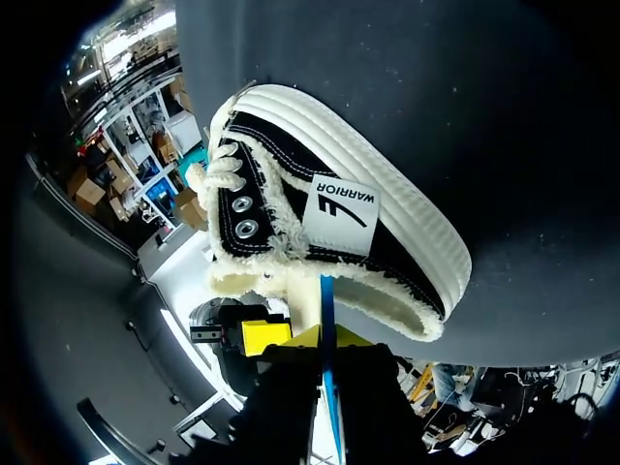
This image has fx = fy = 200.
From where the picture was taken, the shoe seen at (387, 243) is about 9 cm away.
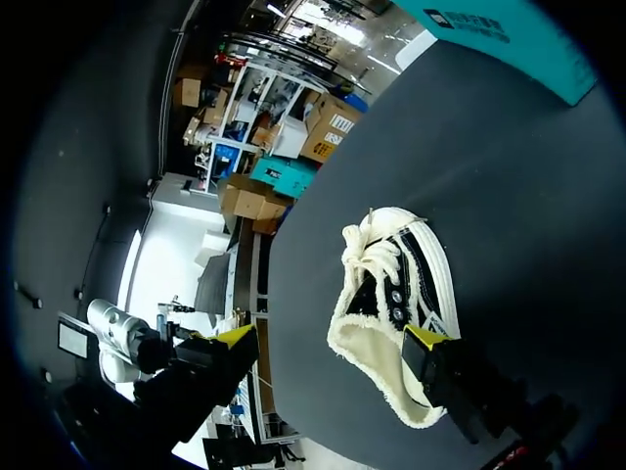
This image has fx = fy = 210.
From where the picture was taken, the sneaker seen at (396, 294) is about 17 cm away.
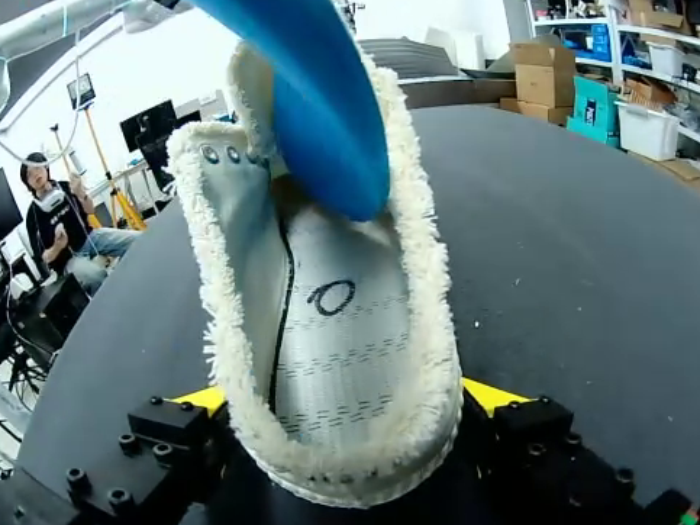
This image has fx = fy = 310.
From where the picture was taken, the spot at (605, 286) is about 12 cm away.
